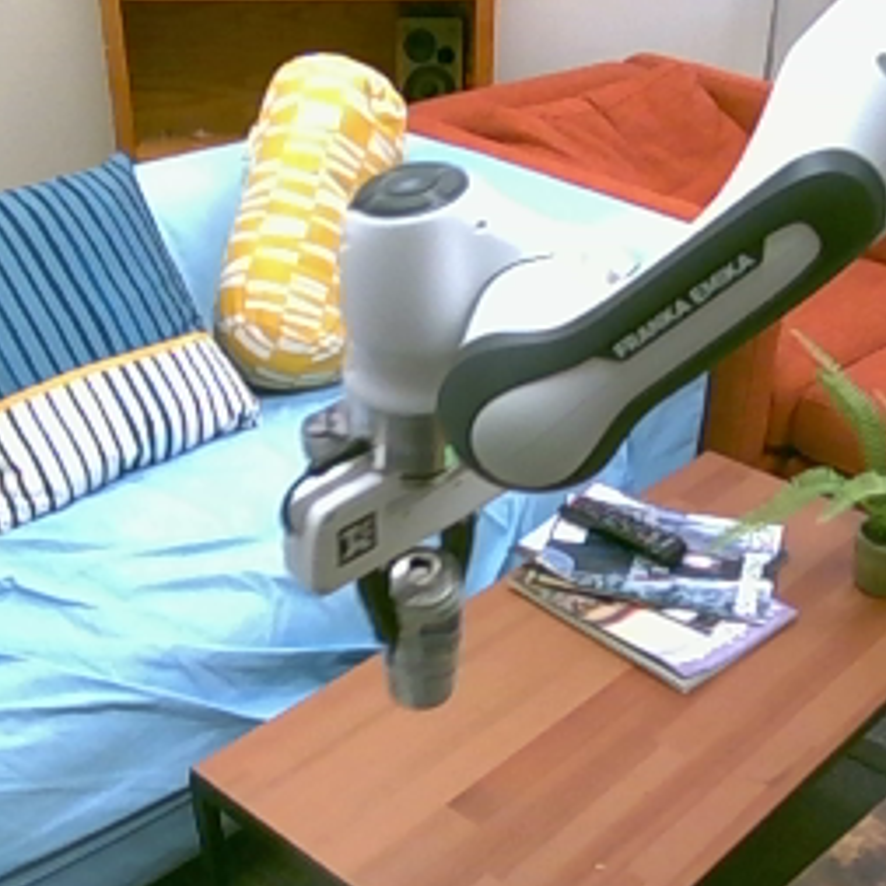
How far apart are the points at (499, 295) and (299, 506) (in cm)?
19.2
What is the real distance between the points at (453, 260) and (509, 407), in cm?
11.4
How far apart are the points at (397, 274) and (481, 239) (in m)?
0.05
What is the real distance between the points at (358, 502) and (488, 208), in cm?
20.7
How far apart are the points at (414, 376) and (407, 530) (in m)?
0.13
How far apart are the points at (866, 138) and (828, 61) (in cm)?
4.3
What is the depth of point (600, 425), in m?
0.75
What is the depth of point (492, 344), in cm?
74.8
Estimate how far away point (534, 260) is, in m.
0.81
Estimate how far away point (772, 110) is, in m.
0.69
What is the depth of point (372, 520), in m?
0.92
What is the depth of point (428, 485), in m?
0.94
